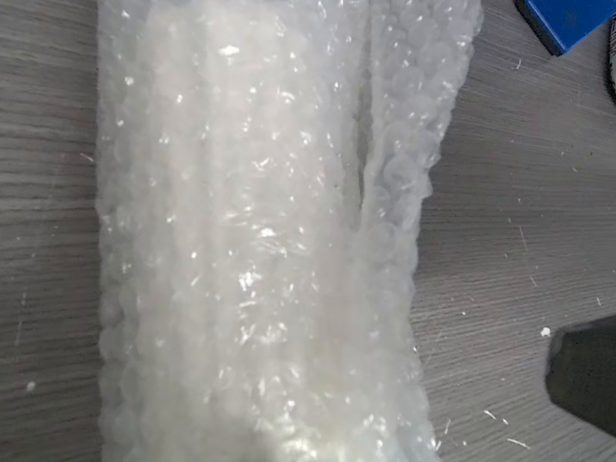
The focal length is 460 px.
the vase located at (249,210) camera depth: 4.1 inches
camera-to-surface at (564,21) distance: 15.4 inches
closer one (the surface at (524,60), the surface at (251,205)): The surface at (251,205)
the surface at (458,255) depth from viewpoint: 10.3 inches
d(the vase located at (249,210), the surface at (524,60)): 13.7 inches
